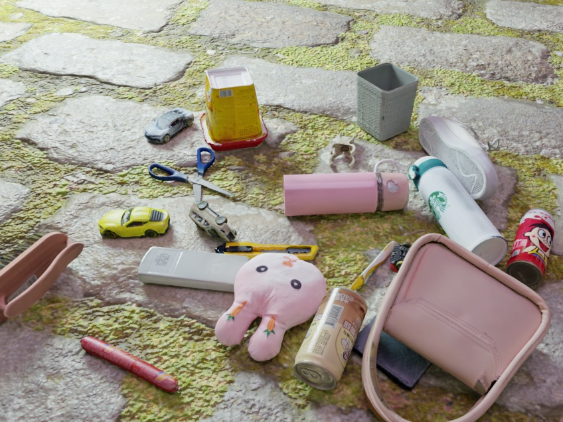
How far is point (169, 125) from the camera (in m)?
1.121
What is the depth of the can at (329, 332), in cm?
74.3
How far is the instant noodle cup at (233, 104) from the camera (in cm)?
110.7
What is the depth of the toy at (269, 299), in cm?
79.6
